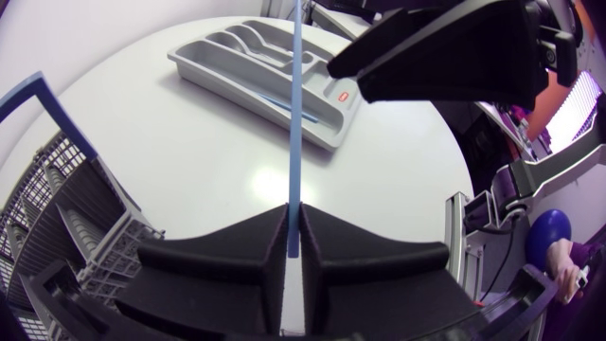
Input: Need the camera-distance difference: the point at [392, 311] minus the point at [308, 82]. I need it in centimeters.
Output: -39.2
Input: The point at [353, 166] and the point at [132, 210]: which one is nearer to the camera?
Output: point at [132, 210]
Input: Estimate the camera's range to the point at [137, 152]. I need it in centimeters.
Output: 25.5
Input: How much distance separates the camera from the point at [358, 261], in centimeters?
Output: 3.9
